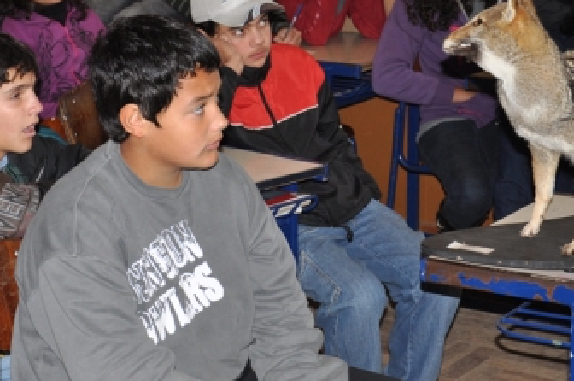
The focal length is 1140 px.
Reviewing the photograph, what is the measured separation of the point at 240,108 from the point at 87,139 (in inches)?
17.8

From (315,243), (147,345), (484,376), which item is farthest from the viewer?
(484,376)

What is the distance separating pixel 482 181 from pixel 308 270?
1.09 metres

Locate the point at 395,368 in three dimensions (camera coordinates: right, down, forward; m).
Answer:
(0.32, 0.52, 3.38)

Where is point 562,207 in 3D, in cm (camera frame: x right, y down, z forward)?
(69, 4, 286)

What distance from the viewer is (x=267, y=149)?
3.40 metres

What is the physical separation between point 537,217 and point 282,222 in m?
0.77

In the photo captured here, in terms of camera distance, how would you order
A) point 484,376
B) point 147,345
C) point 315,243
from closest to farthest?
1. point 147,345
2. point 315,243
3. point 484,376

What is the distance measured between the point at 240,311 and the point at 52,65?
2.02 metres

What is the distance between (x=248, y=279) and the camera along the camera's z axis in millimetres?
2224

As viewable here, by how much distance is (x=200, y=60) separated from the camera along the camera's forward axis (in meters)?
2.11

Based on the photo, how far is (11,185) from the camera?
2.35 m

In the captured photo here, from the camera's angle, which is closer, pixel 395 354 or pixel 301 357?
pixel 301 357

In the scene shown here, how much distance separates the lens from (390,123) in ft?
17.8

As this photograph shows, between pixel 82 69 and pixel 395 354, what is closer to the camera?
pixel 395 354

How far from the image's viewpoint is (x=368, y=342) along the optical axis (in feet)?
10.3

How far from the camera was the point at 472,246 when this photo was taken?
2.45 m

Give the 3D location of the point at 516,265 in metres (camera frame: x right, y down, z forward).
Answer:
(0.47, 0.15, 2.34)

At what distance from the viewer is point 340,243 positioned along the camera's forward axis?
3.33 meters

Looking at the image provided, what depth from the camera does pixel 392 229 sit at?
10.9 feet

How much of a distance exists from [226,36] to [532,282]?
1.35 metres

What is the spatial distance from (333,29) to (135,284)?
333cm

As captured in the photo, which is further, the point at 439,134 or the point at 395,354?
the point at 439,134
